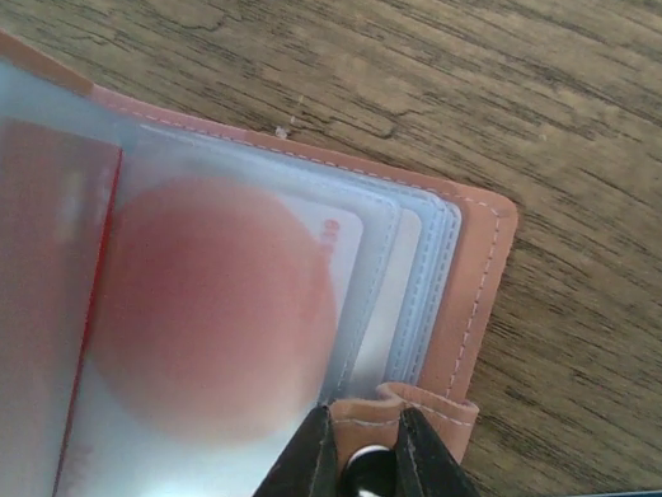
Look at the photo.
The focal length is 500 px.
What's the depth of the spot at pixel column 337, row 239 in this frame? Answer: The depth is 9.6 cm.
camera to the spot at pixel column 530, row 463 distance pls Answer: Maybe 9.7 cm.
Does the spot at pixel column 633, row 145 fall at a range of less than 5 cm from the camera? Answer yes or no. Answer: no
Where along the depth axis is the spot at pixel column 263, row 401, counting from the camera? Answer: 10.0 cm from the camera.
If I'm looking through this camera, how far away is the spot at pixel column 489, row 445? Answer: Looks like 9.9 cm.
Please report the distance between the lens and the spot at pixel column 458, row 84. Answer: It's 9.7 cm away.
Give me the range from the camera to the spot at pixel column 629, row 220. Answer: It's roughly 9.1 cm from the lens.
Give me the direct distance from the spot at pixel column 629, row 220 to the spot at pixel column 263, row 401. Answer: 7.9 cm or so.
